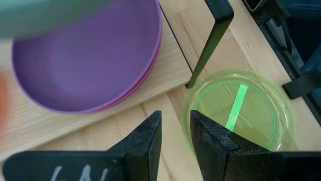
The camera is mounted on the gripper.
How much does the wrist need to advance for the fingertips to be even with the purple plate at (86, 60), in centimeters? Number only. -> 13.4
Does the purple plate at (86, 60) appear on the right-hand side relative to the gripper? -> No.
